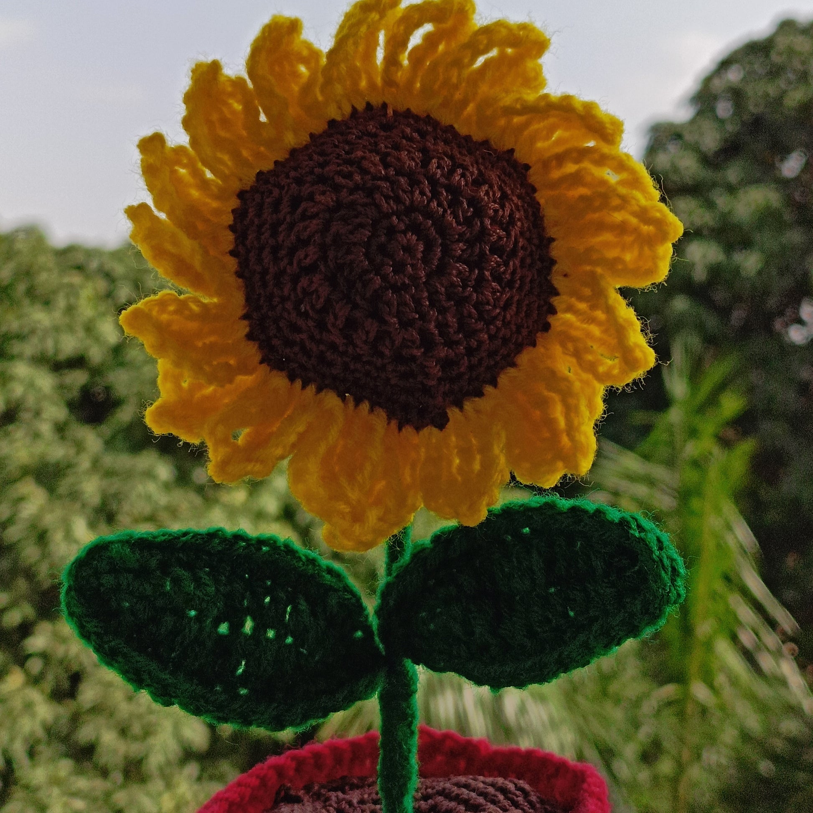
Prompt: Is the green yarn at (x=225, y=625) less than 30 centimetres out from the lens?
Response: yes

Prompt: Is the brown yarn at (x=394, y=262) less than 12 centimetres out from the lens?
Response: no

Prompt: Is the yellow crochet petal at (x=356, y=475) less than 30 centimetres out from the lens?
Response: yes

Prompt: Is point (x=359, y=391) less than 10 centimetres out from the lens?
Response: no

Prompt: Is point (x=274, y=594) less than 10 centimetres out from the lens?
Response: no

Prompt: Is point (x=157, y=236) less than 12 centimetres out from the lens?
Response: no

